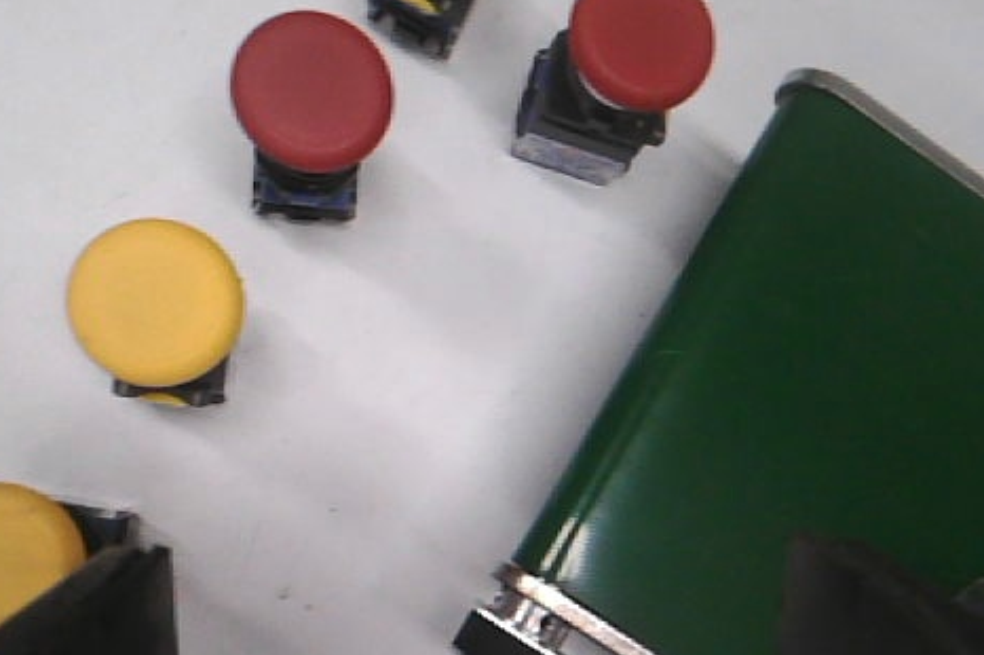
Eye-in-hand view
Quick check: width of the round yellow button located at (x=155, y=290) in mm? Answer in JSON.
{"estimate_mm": 38}
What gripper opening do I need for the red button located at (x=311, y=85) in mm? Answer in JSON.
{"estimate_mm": 38}
